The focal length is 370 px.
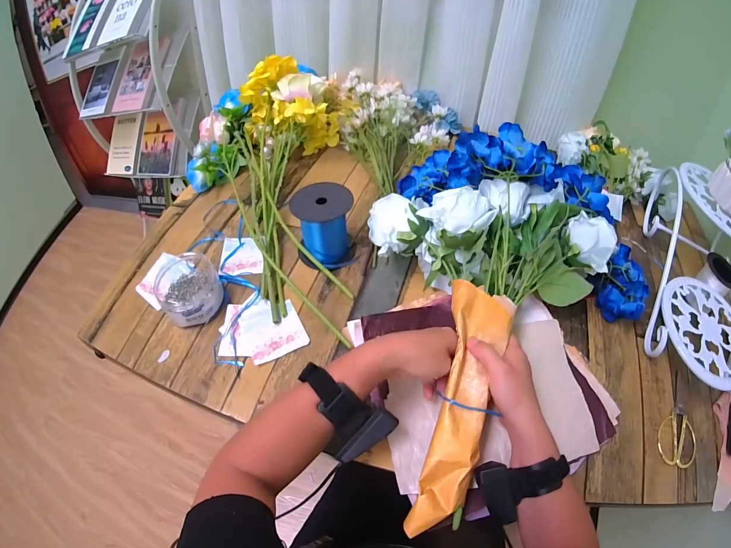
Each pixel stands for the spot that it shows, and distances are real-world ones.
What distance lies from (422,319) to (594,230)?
0.26 m

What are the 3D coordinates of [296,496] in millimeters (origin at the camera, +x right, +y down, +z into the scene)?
(-223, 647, 921)

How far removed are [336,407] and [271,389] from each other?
0.457 ft

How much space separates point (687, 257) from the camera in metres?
0.57

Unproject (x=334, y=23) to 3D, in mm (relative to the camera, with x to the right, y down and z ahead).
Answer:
(-97, -620, 747)

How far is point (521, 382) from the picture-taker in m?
0.33

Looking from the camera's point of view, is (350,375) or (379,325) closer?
(350,375)

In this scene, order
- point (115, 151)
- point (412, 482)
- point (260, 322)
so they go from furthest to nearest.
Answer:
point (115, 151) > point (260, 322) > point (412, 482)

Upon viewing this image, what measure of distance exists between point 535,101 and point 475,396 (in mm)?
728

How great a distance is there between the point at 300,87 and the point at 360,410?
628 mm

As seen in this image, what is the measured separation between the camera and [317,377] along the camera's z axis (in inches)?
12.56

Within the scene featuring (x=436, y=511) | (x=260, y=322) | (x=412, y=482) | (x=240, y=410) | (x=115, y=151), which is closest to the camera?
(x=436, y=511)

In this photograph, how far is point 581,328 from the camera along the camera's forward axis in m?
0.47

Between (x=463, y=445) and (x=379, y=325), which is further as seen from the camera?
(x=379, y=325)

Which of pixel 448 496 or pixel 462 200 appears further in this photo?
pixel 462 200

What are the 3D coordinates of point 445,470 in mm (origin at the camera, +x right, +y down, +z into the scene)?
(73, 189, 308)

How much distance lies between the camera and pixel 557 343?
43.6 centimetres

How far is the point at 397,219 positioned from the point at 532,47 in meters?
0.58

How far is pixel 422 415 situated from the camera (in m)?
0.38

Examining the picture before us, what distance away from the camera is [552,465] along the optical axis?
287 millimetres

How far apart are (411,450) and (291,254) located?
1.123ft

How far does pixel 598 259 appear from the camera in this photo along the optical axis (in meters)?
0.41

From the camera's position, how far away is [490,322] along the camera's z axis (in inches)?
15.19
